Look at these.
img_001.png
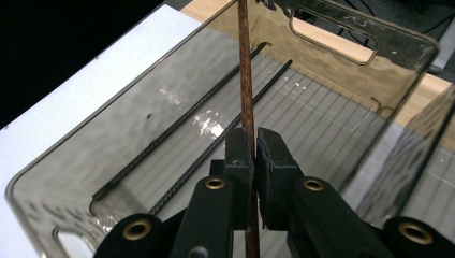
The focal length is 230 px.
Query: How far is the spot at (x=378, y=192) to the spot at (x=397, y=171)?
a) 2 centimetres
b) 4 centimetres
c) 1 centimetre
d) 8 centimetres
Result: a)
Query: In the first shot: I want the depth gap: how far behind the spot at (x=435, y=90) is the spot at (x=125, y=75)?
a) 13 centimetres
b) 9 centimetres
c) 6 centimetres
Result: c)
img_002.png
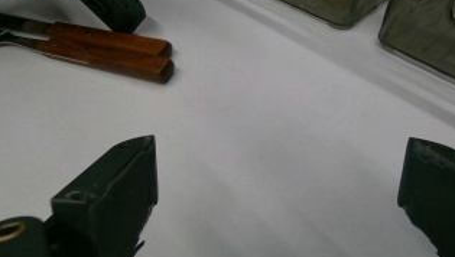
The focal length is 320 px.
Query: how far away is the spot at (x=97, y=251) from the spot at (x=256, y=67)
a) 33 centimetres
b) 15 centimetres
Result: b)
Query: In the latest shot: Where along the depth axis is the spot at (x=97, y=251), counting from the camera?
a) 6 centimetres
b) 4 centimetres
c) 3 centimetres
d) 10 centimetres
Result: a)
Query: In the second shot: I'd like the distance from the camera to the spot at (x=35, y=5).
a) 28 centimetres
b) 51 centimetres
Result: a)
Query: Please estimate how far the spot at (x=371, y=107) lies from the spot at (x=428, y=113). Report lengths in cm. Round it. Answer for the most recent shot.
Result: 3 centimetres
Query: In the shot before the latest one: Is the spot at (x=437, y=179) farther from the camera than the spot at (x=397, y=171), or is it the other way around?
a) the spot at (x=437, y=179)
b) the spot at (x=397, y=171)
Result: a)
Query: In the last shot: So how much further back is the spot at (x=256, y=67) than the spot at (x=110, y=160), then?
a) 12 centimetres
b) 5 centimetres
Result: a)
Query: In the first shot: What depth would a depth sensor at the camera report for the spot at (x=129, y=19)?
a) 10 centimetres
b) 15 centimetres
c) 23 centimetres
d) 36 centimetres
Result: d)
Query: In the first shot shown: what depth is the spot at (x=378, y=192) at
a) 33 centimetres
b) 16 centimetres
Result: b)
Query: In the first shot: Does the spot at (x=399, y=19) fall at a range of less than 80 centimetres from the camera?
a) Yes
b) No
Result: b)
